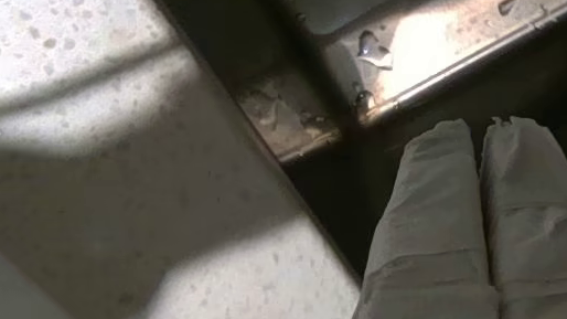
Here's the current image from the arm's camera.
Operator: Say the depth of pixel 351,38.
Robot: 46.3 centimeters.
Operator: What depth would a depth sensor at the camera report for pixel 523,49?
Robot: 47.6 centimeters.
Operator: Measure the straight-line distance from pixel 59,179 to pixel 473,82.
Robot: 30.4 centimeters.
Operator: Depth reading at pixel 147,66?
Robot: 25.5 centimeters.
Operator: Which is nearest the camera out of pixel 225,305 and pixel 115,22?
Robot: Pixel 115,22.
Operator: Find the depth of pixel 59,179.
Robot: 26.9 centimeters.
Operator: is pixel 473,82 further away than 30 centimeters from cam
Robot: Yes.
